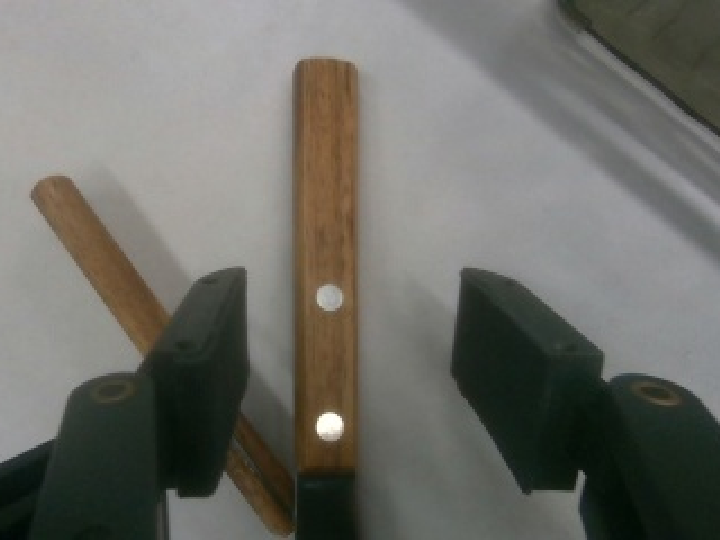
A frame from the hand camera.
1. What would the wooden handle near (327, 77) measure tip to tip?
95 millimeters
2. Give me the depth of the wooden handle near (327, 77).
119 millimeters
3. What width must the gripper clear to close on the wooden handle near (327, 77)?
13 millimeters
